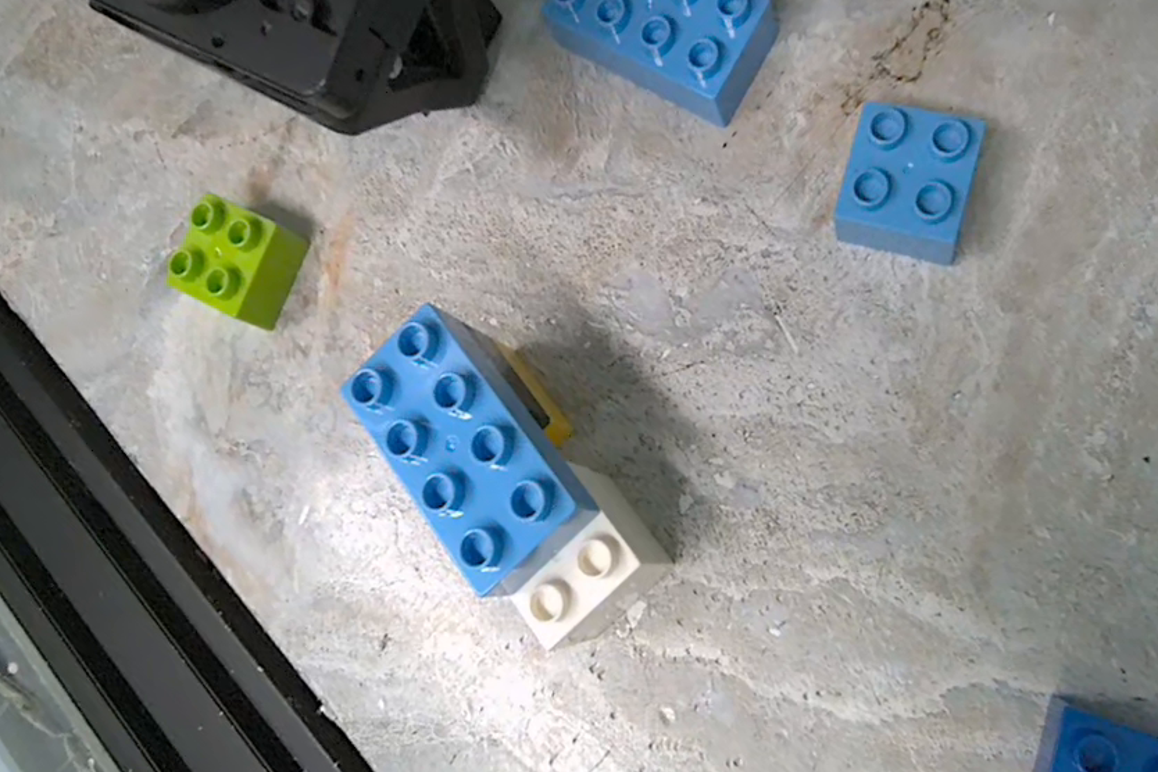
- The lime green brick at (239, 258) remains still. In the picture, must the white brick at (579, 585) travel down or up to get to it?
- up
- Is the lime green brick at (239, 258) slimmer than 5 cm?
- yep
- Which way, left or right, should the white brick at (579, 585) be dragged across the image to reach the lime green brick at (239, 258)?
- left
